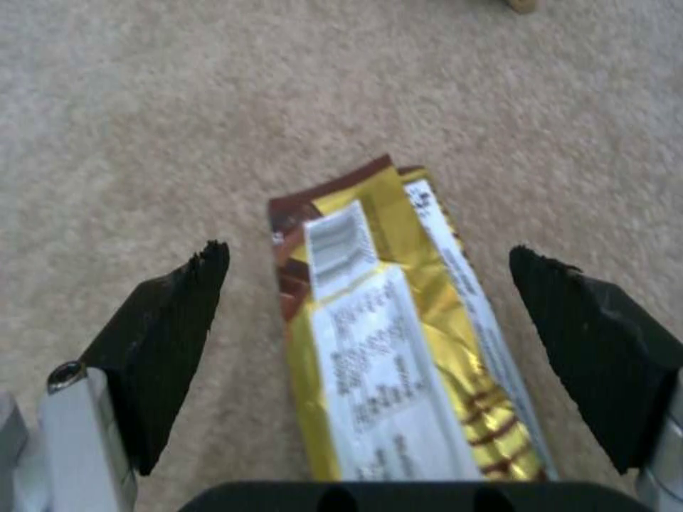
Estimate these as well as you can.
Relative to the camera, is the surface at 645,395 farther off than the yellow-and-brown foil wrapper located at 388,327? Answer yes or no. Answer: no
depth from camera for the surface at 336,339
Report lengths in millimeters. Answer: 115 mm
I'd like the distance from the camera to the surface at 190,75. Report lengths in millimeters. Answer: 216 mm
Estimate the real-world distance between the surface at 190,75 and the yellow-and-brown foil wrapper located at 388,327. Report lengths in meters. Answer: 0.184 m
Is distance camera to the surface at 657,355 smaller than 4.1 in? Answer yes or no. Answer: yes
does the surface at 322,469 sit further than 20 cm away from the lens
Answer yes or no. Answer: no
